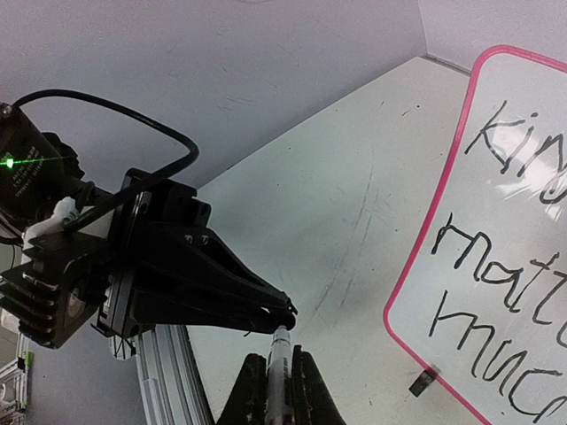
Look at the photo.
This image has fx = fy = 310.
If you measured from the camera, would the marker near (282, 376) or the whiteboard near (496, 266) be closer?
Should be the marker.

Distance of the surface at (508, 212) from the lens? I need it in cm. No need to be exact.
Close to 17 cm.

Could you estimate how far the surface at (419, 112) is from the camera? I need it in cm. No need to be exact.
Looks like 51 cm.

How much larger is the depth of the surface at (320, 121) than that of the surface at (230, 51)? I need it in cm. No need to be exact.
The surface at (320, 121) sits 10 cm further back.

